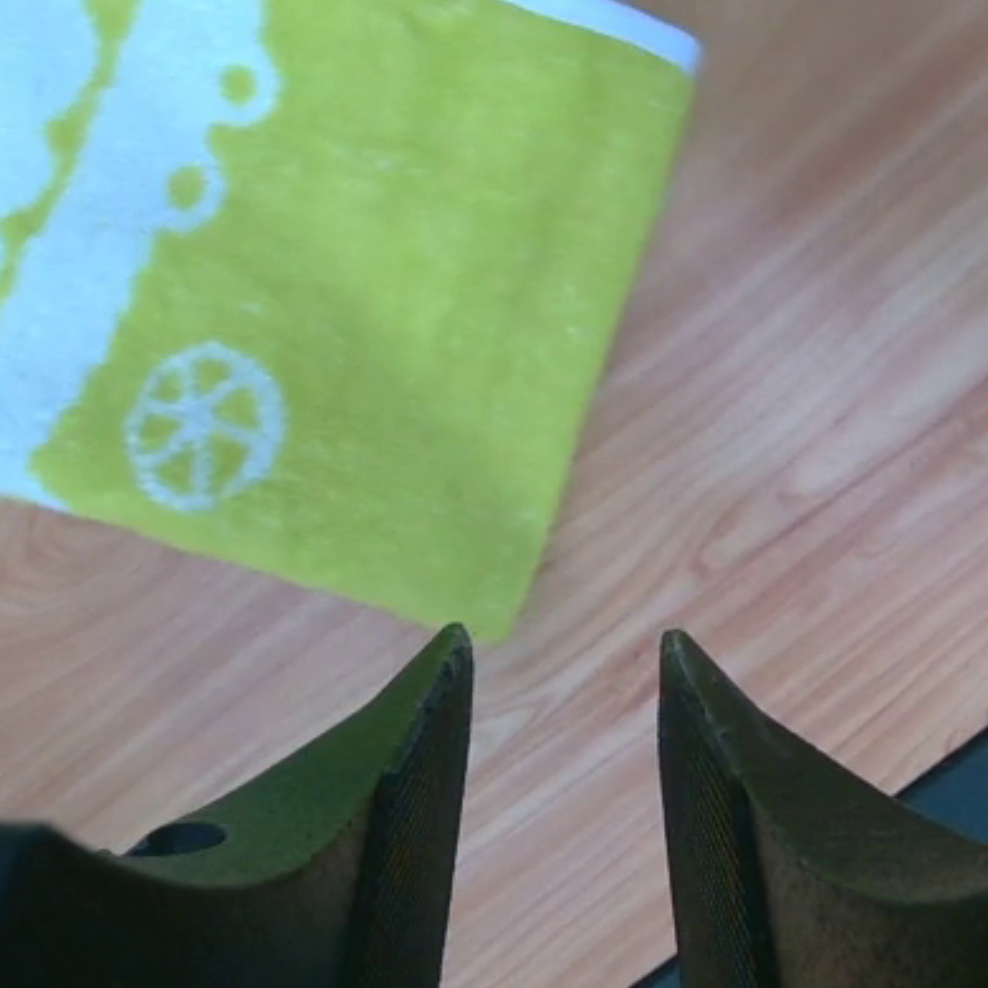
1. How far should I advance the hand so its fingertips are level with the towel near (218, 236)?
Still 8.2cm.
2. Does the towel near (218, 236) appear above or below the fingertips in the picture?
The towel near (218, 236) appears above the fingertips in the picture.
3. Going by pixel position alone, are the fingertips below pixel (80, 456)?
Yes.
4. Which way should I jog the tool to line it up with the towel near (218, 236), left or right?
From what I can see, left.
